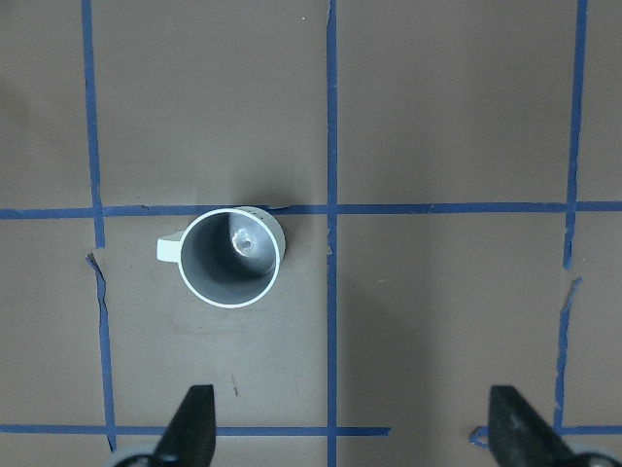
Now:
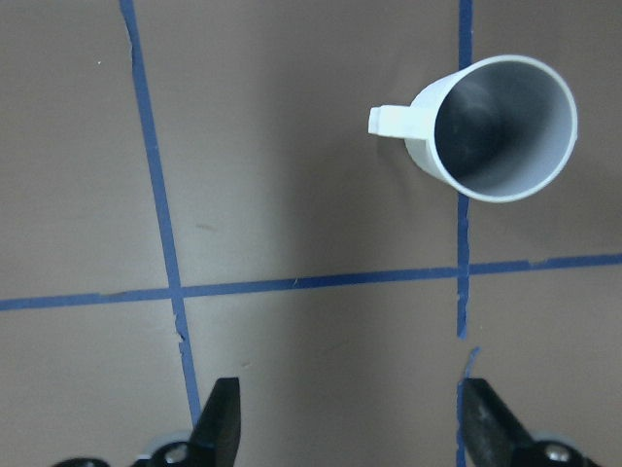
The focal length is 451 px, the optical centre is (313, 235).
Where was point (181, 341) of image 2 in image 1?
[330, 253]
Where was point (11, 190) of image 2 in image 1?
[214, 112]
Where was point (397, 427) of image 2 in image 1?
[506, 349]
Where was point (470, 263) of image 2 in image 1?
[577, 200]
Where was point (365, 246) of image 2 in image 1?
[493, 180]
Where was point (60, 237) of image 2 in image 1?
[246, 155]
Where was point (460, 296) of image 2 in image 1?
[567, 230]
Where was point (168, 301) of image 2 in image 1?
[325, 216]
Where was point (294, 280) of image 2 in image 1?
[431, 205]
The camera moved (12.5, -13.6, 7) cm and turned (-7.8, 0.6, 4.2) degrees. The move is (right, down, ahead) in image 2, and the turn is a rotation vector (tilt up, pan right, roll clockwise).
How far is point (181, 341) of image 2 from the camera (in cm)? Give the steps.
In image 1: (330, 253)
Lens distortion: small
With the camera's turn undone = (330, 253) rotated by (7.8, -0.6, -4.2) degrees = (324, 190)
Parallax in y = 190 - 341 = -151 px
Pixels from centre = 190 - 235 = -45 px
Depth = (focal length * move down - pixels from centre * move ahead) / parallax = (451 * (-13.6) - (-45) * 7) / (-151) = (-6133.6 - (-315)) / (-151) = -5818.6 / (-151) = 38.5 cm
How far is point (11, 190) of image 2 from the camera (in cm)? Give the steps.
In image 1: (214, 112)
Lens distortion: small
With the camera's turn undone = (214, 112) rotated by (7.8, -0.6, -4.2) degrees = (193, 51)
Parallax in x = 193 - 11 = 182 px
Pixels from centre = 193 - 313 = -120 px
Depth = (focal length * move right - pixels from centre * move ahead) / parallax = (451 * 12.5 - (-120) * 7) / 182 = (5637.5 - (-840)) / 182 = 6477.5 / 182 = 35.6 cm
